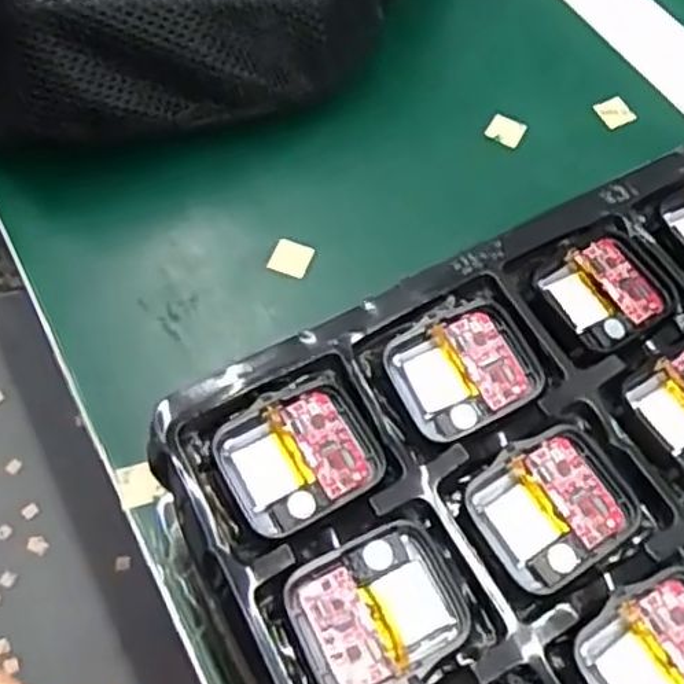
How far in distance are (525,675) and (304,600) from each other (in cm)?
5.9

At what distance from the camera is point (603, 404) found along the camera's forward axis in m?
0.25

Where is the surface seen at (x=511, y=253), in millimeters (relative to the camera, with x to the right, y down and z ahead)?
(56, -29, 269)

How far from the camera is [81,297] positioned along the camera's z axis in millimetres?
348

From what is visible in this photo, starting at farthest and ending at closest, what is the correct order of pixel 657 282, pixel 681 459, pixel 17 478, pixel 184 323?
pixel 17 478 → pixel 184 323 → pixel 657 282 → pixel 681 459

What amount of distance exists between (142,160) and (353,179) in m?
0.09

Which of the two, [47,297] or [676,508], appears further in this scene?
[47,297]

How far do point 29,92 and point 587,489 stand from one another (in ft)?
0.86

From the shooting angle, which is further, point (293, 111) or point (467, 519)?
point (293, 111)

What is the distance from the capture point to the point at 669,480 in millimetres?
236

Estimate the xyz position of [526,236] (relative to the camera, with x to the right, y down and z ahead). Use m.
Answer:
(0.062, -0.035, 0.272)

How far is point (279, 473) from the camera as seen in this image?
0.782 ft

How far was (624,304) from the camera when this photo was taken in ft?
0.87

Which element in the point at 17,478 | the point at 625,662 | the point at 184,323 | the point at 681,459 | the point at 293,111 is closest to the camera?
the point at 625,662

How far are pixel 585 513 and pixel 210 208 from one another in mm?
208

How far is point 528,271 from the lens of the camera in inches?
10.53

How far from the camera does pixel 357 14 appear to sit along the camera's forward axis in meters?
0.35

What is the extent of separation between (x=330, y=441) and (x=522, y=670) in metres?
0.08

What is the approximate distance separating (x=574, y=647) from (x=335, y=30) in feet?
0.86

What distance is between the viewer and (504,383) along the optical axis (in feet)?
0.82

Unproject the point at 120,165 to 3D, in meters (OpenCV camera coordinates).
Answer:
(-0.095, -0.076, 0.359)

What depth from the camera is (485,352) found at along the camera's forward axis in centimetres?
25.4
